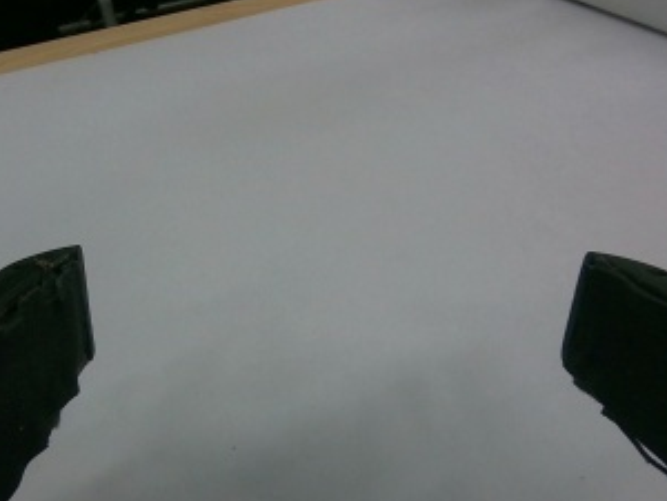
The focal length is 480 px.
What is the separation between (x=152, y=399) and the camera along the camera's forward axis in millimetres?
164

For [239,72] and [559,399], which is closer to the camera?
[559,399]

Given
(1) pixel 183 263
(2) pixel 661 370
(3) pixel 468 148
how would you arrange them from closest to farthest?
1. (2) pixel 661 370
2. (1) pixel 183 263
3. (3) pixel 468 148

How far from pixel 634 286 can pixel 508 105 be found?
0.831 feet

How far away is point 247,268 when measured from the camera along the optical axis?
0.683ft

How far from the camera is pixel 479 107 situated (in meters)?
0.307

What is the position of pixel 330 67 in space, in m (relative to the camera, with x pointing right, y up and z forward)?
(-0.003, 0.128, 0.339)

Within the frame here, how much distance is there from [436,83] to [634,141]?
0.118m

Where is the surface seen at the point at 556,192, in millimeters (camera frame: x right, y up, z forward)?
(110, 29, 252)

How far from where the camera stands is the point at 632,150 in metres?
0.280

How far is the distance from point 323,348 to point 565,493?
0.286 ft

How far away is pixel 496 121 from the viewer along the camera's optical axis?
0.297 meters

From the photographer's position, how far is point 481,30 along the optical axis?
1.271ft

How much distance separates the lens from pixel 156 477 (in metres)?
0.146

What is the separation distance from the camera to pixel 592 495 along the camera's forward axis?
153mm

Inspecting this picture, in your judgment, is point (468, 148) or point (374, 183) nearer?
point (374, 183)

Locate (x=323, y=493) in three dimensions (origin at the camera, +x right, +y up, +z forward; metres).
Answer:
(-0.003, -0.074, 0.147)

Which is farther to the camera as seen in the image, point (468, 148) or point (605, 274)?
point (468, 148)

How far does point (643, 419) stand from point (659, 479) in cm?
10.0

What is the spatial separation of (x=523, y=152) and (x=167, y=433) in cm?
22.9

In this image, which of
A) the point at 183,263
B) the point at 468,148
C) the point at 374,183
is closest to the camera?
the point at 183,263

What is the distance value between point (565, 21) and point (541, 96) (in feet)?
0.427

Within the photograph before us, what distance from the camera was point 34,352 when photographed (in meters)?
0.067
